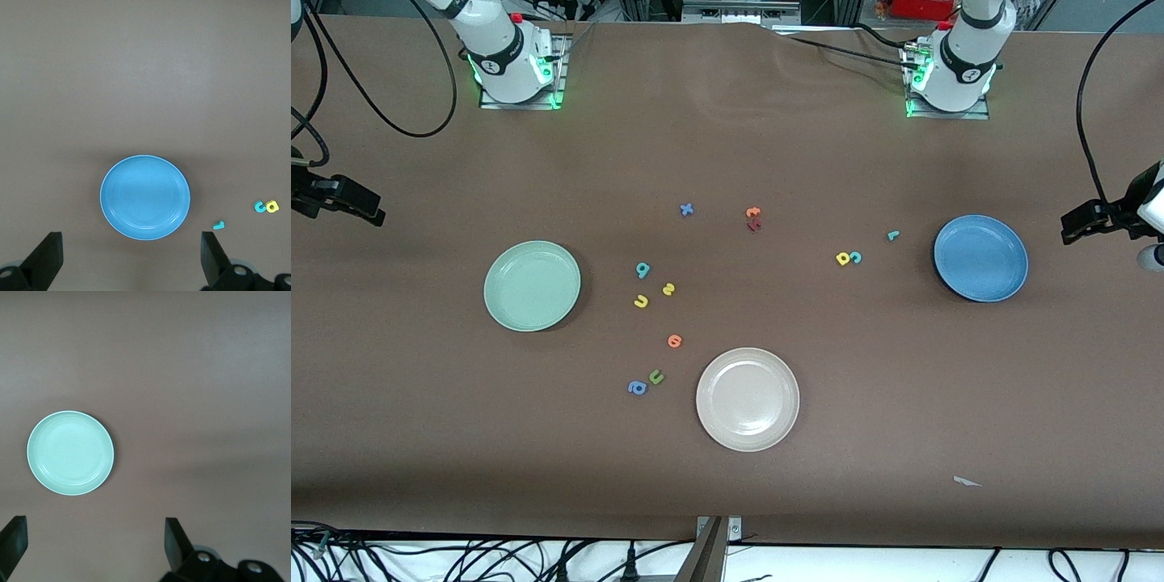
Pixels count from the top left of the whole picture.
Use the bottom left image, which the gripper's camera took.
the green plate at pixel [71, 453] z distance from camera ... 22 in
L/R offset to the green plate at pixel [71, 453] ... 3 in to the left
